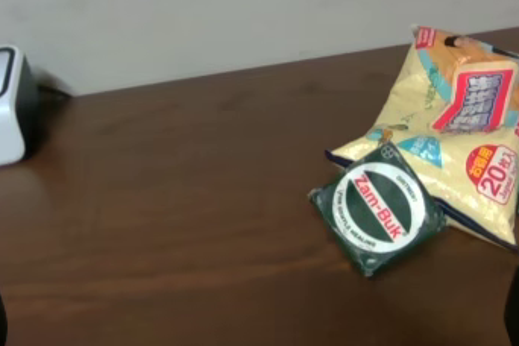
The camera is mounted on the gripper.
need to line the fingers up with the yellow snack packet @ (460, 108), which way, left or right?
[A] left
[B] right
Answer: B
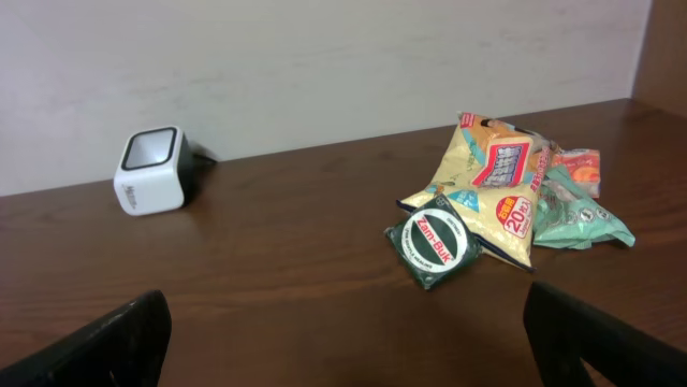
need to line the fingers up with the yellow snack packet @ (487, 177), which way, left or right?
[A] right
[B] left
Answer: A
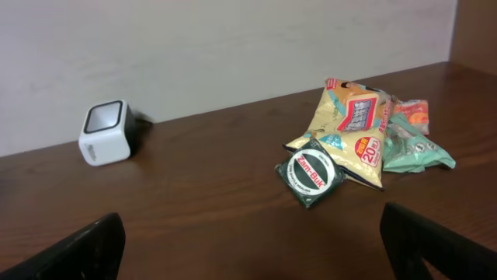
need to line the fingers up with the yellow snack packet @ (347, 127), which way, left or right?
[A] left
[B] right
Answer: B
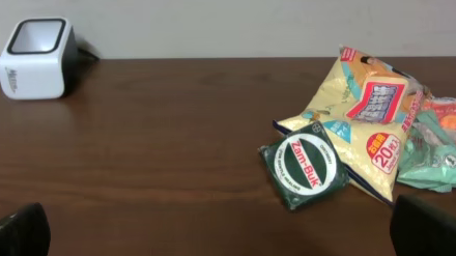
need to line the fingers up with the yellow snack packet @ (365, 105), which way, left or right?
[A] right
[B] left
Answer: A
